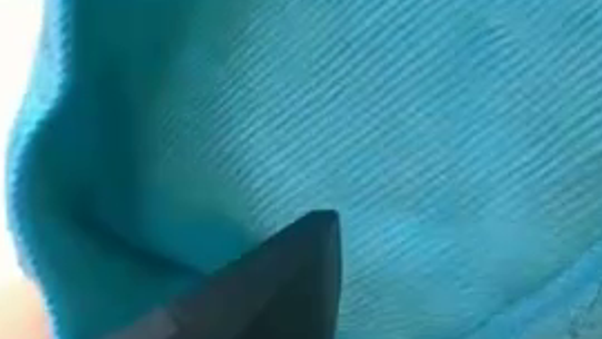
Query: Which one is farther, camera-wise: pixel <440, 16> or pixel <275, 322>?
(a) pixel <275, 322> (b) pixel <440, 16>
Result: (b)
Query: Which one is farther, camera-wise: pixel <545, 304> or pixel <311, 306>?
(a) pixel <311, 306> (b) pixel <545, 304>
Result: (b)
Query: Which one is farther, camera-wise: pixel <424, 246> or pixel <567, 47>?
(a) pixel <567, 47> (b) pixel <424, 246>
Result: (b)
